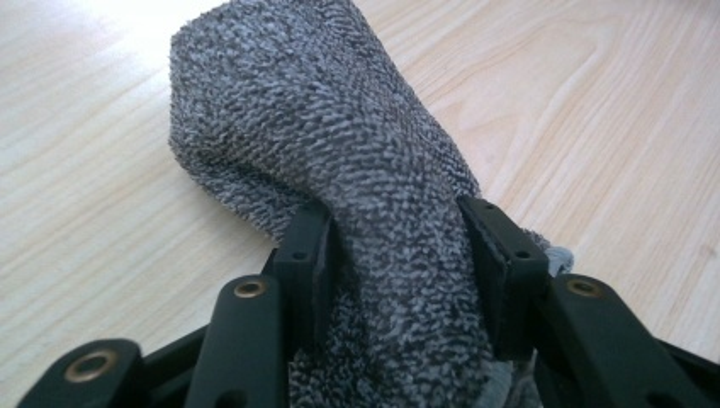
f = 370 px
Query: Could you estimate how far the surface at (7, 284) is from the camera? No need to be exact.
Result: 12 cm
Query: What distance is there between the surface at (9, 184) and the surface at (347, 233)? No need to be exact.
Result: 14 cm
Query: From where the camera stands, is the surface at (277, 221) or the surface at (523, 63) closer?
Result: the surface at (277, 221)
